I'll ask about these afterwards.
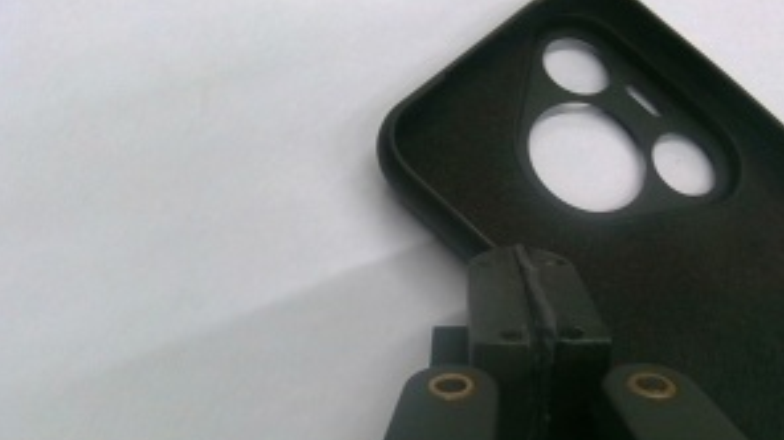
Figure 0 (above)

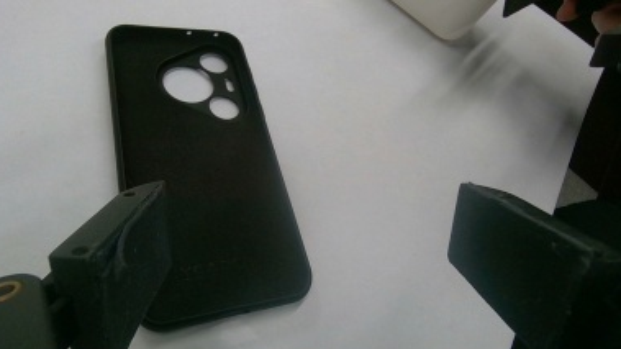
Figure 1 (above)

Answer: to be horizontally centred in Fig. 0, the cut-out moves left.
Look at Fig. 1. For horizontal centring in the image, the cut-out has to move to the right.
